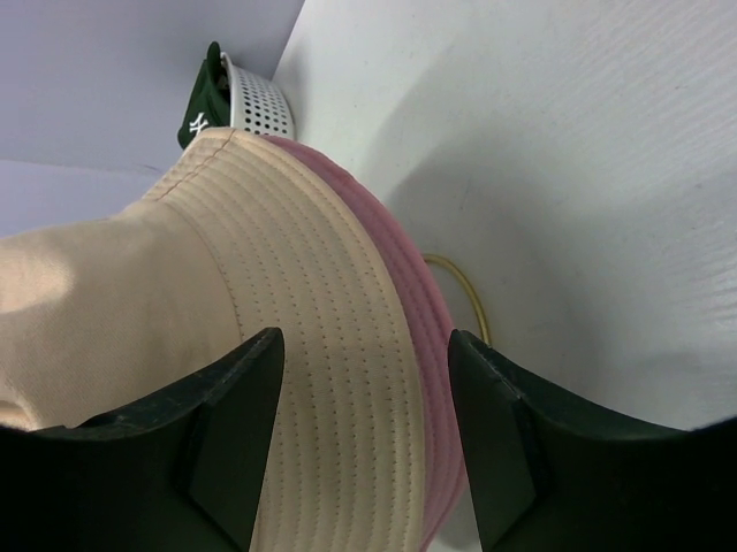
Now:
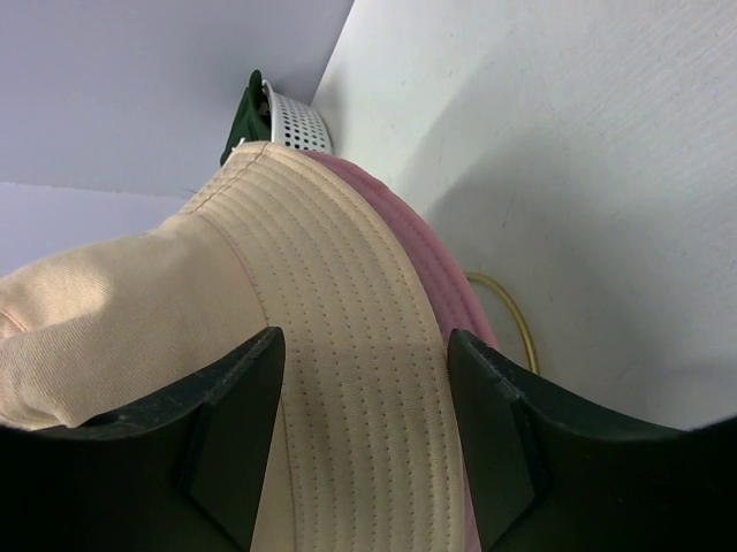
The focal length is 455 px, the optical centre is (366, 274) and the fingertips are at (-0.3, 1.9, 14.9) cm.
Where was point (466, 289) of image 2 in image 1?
[428, 278]
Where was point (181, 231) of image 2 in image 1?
[146, 219]
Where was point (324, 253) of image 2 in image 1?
[294, 244]
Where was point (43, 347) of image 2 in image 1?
[0, 336]
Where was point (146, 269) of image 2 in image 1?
[110, 256]
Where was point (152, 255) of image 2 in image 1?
[116, 242]
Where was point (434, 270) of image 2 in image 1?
[398, 260]
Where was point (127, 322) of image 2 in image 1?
[90, 310]
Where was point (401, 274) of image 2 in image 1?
[370, 266]
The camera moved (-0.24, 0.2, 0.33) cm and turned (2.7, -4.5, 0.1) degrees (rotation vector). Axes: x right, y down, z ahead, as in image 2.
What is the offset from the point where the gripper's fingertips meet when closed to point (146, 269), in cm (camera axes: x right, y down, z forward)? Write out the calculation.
Match in image 1: (110, 256)
Lens distortion: small
Corrected for the turn = (110, 256) rotated by (-2.7, 4.5, -0.1) degrees = (155, 278)
Parallax in x = 155 - 146 = 9 px, too small to triangulate
Depth ≈ 16.4 cm
Right of the camera = (x - centre x) × depth / focal length = (146 - 366) × 16.4 / 455 = -7.9 cm
Down from the camera = (y - centre y) × depth / focal length = (269 - 274) × 16.4 / 455 = -0.2 cm
Offset = (right, down, depth) - fingertips = (-7.9, -0.2, 16.4) - (-0.3, 1.9, 14.9) = (-7.6, -2.1, 1.5) cm
If I closed now, would that point be between the fingertips? no
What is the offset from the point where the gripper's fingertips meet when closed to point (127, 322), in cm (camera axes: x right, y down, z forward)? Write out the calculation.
Match in image 1: (90, 310)
Lens distortion: small
Corrected for the turn = (90, 310) rotated by (-2.7, 4.5, -0.1) degrees = (136, 330)
Parallax in x = 136 - 127 = 9 px, too small to triangulate
Depth ≈ 14.9 cm
Right of the camera = (x - centre x) × depth / focal length = (127 - 366) × 14.9 / 455 = -7.8 cm
Down from the camera = (y - centre y) × depth / focal length = (322 - 274) × 14.9 / 455 = 1.6 cm
Offset = (right, down, depth) - fingertips = (-7.8, 1.6, 14.9) - (-0.3, 1.9, 14.9) = (-7.5, -0.3, 0.0) cm
If I closed now, would that point be between the fingertips? no
